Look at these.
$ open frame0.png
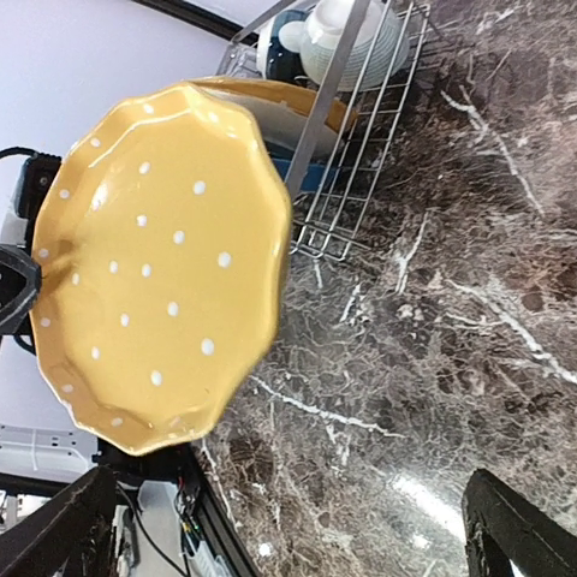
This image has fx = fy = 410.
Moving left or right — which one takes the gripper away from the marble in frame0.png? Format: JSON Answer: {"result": "left"}
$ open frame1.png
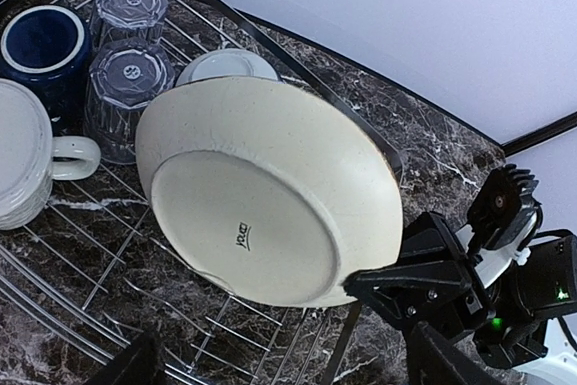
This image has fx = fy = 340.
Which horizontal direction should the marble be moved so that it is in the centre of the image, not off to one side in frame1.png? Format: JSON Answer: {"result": "right"}
